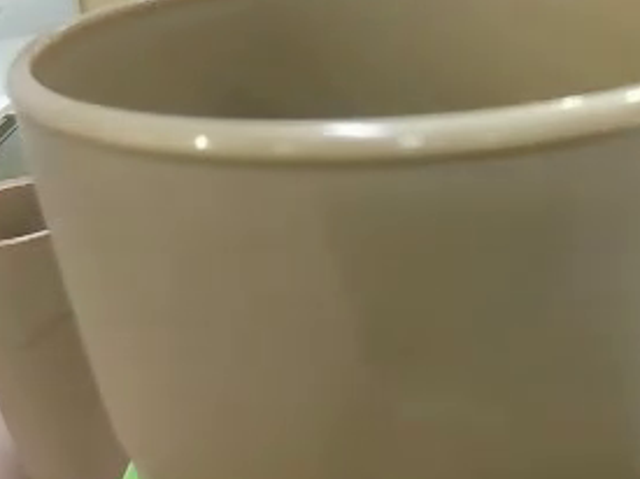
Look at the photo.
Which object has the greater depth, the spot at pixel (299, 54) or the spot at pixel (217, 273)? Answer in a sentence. Between the spot at pixel (217, 273) and the spot at pixel (299, 54), the one that lies farther from the camera is the spot at pixel (299, 54).
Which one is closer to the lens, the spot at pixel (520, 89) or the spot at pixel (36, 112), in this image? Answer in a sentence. Of the spot at pixel (520, 89) and the spot at pixel (36, 112), the lower depth value goes to the spot at pixel (36, 112).
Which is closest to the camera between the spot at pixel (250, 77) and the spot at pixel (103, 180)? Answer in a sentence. Out of the spot at pixel (250, 77) and the spot at pixel (103, 180), closest to the camera is the spot at pixel (103, 180).
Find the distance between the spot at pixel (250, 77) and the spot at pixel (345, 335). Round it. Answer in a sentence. The straight-line distance between the spot at pixel (250, 77) and the spot at pixel (345, 335) is 0.07 m.
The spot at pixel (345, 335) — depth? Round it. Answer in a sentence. The camera is separated from the spot at pixel (345, 335) by 0.06 m.
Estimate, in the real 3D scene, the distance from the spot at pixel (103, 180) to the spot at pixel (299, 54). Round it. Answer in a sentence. The spot at pixel (103, 180) and the spot at pixel (299, 54) are 0.06 m apart.
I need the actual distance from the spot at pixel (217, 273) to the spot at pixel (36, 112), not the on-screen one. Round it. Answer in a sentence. The spot at pixel (36, 112) lies at a distance from the spot at pixel (217, 273) of about 0.02 m.
